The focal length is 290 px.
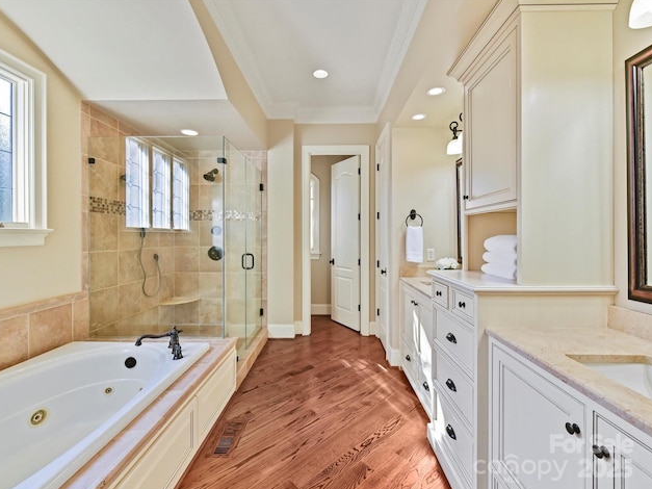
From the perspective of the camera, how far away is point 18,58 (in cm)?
155

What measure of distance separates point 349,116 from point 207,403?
323 cm

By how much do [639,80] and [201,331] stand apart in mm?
3292

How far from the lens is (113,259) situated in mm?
2307

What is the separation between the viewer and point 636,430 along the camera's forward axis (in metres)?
0.62

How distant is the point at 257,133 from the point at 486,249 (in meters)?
2.40

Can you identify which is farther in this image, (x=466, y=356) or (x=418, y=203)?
(x=418, y=203)

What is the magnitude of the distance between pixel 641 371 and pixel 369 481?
124cm

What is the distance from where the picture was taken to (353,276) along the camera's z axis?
372 centimetres

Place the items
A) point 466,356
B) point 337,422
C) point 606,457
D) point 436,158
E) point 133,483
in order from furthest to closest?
point 436,158, point 337,422, point 466,356, point 133,483, point 606,457

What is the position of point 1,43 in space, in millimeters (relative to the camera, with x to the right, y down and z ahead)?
(-1681, -1044, 1474)

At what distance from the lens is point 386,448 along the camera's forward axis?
1659mm

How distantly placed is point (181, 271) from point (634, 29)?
347 centimetres

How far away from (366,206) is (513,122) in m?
2.31

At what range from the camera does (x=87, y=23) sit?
5.14ft

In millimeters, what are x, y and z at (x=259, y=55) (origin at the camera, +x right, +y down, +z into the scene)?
(-574, -1628, 2463)

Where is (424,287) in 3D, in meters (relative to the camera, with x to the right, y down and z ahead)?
(0.73, 0.32, 2.13)

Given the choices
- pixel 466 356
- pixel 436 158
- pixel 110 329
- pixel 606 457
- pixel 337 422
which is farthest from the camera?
pixel 436 158

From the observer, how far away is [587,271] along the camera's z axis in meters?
1.20

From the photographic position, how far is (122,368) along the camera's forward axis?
1727 mm

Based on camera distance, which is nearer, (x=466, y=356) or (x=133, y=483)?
(x=133, y=483)

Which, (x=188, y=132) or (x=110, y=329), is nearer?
(x=110, y=329)

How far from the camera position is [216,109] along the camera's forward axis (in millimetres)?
2243
